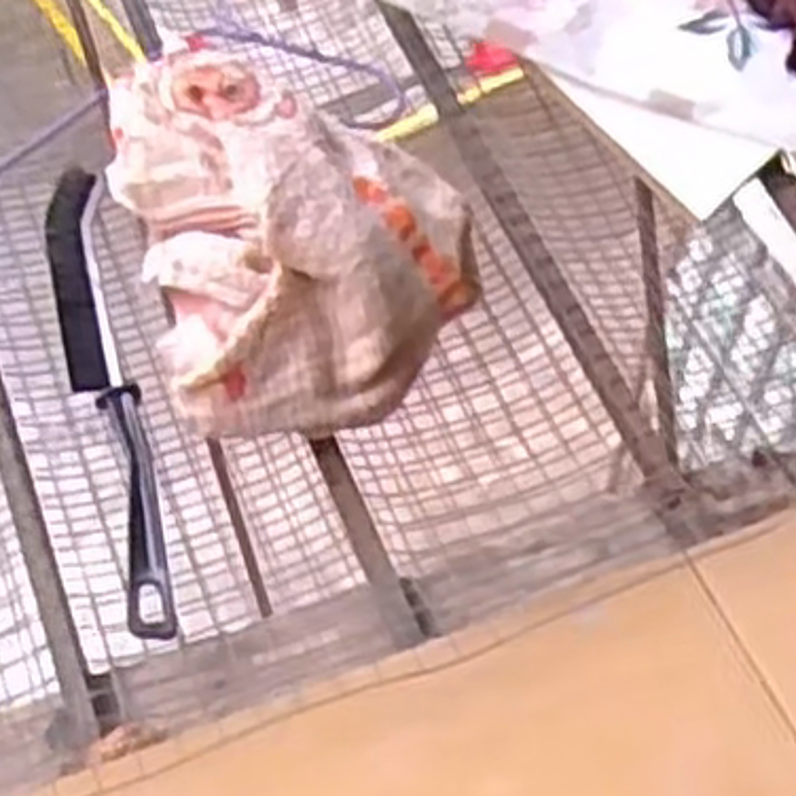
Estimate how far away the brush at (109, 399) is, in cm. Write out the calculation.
Opposite edges: (62, 172), (154, 639)
True size across the view: about 17.7 cm
Apparent size = sqrt((154 - 62)^2 + (639 - 172)^2) = 476 px
Focal length: about 1460 px
Distance from the camera = focal length * true size / apparent size = 1460 * 17.7 / 476 = 54.3 cm
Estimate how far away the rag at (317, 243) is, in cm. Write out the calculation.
Opposite edges: (219, 50), (219, 437)
True size across the view: about 14.6 cm
Apparent size = 437 - 50 = 387 px
Distance from the camera = focal length * true size / apparent size = 1460 * 14.6 / 387 = 55.1 cm
